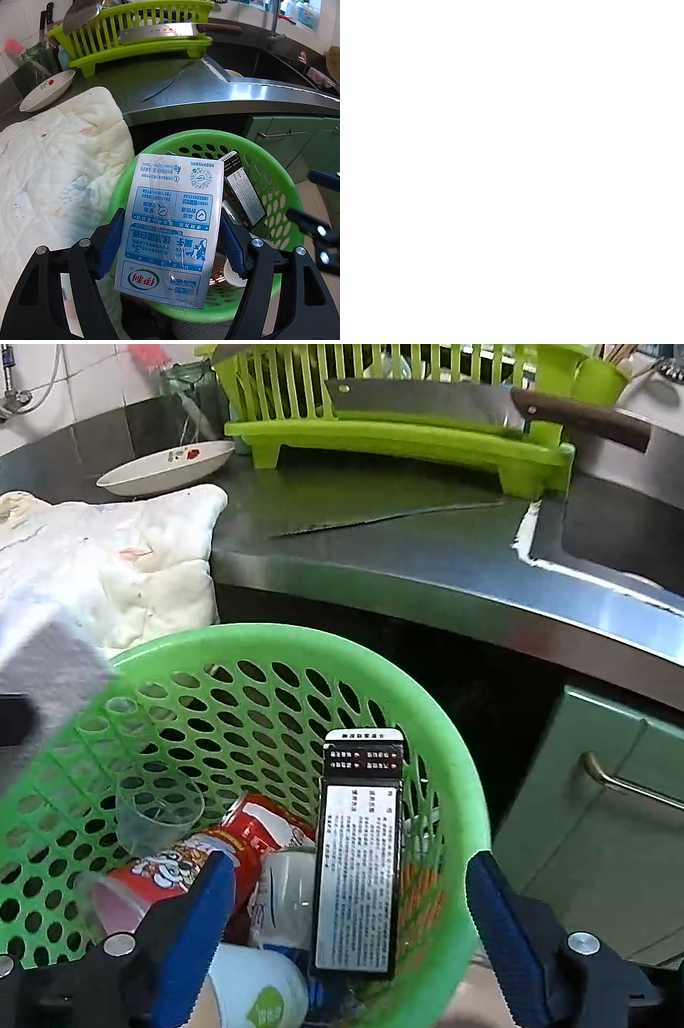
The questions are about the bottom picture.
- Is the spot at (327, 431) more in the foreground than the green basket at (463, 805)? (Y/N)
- N
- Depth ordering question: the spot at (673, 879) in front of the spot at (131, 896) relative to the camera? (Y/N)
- N
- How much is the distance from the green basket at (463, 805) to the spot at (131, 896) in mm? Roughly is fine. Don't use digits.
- one hundred seventy-four millimetres
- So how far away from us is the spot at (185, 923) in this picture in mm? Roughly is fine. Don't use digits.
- seventy-seven millimetres
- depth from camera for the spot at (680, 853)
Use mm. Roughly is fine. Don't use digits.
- two hundred seventy-four millimetres
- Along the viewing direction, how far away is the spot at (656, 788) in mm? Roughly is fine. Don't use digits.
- two hundred fifty-three millimetres
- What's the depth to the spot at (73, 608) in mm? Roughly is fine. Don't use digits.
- two hundred sixty-six millimetres
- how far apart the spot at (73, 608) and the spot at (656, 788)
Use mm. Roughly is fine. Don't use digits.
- four hundred thirty-seven millimetres
